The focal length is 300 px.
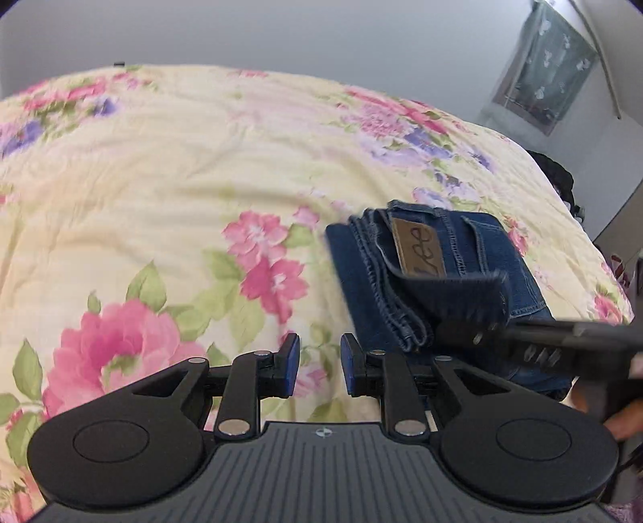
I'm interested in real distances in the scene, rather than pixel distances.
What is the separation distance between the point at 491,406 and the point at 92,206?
1.200 feet

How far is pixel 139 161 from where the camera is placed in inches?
12.39

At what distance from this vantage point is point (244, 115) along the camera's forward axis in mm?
454

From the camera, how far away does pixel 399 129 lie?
566 mm

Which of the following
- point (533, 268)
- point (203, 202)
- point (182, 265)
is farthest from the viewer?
point (533, 268)

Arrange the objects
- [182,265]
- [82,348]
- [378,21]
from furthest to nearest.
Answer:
1. [378,21]
2. [182,265]
3. [82,348]

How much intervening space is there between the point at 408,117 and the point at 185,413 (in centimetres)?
73.9

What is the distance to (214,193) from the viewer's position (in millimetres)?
314

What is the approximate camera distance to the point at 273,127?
17.55 inches

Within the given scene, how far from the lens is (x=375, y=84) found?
5.196 ft

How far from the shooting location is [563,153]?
2074mm

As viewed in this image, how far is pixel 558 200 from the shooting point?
659mm

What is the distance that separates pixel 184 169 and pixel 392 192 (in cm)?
27.6

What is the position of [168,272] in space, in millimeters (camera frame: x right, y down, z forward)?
(-141, 4, 246)

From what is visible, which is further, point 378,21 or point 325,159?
point 378,21

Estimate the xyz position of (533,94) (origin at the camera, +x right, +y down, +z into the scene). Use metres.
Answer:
(1.672, -1.388, 1.651)

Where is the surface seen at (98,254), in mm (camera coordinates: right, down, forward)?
(-216, -13, 228)

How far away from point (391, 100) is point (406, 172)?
0.387 metres

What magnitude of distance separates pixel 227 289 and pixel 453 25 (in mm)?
2039

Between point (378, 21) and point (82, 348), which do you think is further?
point (378, 21)

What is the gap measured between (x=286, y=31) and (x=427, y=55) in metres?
0.872

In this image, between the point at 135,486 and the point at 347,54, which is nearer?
the point at 135,486

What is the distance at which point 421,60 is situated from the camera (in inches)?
57.88
